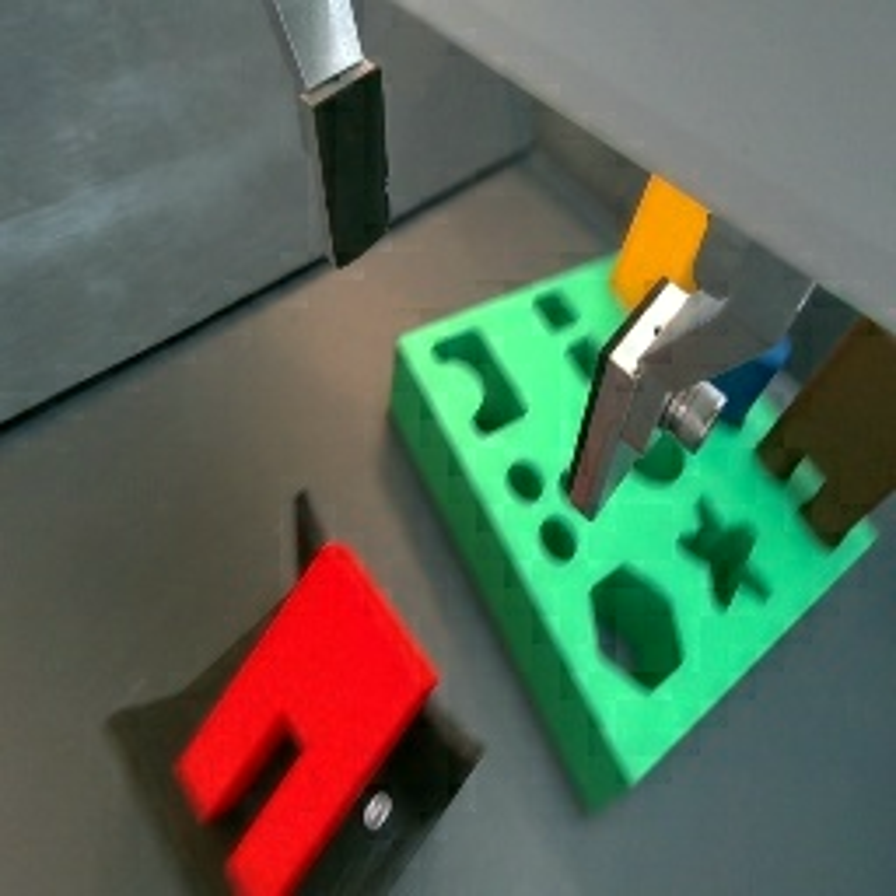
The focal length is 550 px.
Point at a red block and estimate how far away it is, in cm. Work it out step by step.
Pixel: (337, 673)
Edges: (234, 680), (372, 776)
Apparent size = sqrt((372 - 234)**2 + (776 - 680)**2) = 168 px
True size ~ 6.9 cm
Depth = focal length * true size / apparent size = 550 * 6.9 / 168 = 22.6 cm
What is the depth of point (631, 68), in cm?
7.5
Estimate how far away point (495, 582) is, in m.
0.314
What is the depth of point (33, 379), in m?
0.325
